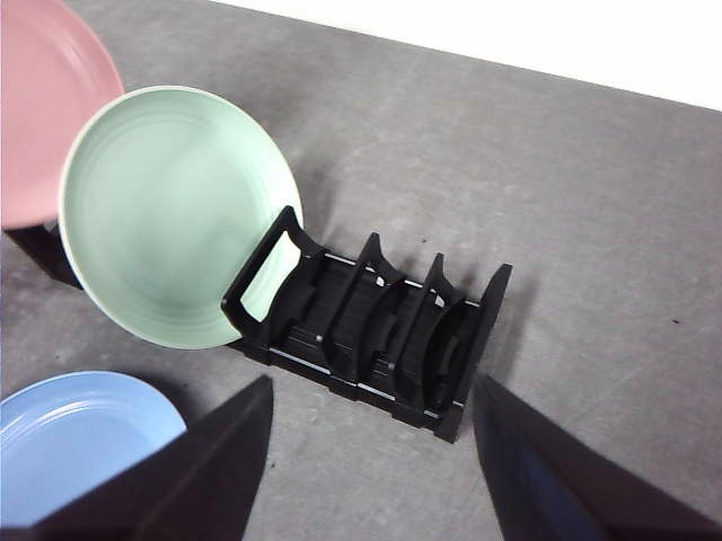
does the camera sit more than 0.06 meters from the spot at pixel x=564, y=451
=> Yes.
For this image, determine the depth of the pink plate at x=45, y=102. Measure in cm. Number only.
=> 41
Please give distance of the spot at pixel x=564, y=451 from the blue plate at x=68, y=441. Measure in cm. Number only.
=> 42
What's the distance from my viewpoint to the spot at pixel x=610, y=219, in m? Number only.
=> 0.49
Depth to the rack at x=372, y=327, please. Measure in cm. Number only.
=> 42
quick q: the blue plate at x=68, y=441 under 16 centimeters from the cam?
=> No.
